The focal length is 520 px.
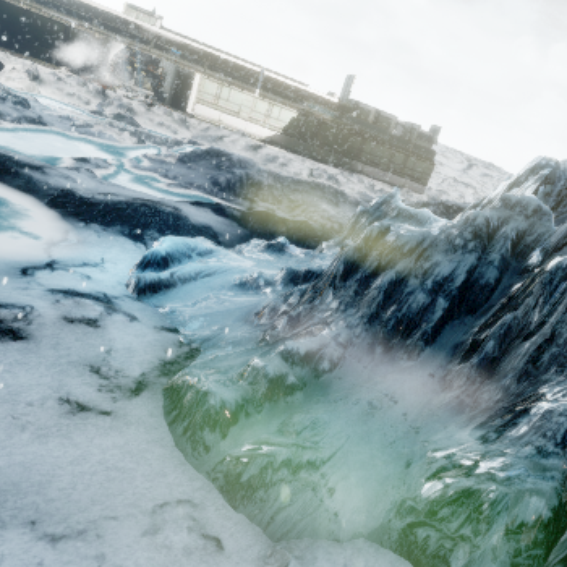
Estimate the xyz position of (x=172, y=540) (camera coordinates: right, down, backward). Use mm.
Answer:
(-1075, 2580, -5387)

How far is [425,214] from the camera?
37.4ft

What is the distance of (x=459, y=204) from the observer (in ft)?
93.1

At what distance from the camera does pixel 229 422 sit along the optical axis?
653cm

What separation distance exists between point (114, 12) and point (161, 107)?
357 inches

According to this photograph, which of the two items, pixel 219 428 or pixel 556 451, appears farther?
pixel 219 428

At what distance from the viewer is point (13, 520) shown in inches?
204

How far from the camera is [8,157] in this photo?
1563 cm

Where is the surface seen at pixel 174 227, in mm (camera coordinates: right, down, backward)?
(-2762, -1459, -14124)

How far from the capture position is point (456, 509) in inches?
190

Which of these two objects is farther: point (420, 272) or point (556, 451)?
point (420, 272)

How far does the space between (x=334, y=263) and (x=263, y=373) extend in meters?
2.37

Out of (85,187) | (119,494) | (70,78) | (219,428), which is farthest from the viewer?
(70,78)

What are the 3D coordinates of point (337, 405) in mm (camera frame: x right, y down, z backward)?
(708, 1532, -6438)

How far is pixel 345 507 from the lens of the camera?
5.50m

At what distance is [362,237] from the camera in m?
8.11

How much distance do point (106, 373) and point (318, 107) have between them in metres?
34.0

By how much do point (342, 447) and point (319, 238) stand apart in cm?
1080

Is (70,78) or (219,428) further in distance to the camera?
(70,78)

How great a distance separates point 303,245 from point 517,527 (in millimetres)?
11925

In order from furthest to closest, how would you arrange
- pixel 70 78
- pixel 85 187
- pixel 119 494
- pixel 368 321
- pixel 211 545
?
pixel 70 78 → pixel 85 187 → pixel 368 321 → pixel 119 494 → pixel 211 545

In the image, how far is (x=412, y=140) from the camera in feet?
128

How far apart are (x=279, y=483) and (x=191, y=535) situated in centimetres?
103
